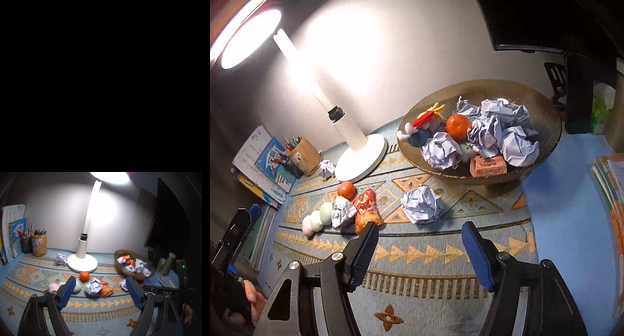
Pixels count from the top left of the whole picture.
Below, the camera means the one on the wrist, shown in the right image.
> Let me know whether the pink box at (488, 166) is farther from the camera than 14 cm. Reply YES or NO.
YES.
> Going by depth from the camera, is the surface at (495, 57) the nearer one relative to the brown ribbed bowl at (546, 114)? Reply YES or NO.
NO.
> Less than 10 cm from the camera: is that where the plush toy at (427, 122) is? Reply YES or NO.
NO.
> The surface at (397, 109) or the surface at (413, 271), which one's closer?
The surface at (413, 271).
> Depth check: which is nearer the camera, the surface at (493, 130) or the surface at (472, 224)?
The surface at (472, 224).
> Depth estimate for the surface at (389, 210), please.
26.2 cm.
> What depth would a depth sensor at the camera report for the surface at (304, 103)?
35.1 cm.
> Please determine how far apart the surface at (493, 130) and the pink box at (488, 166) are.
4.7 cm.
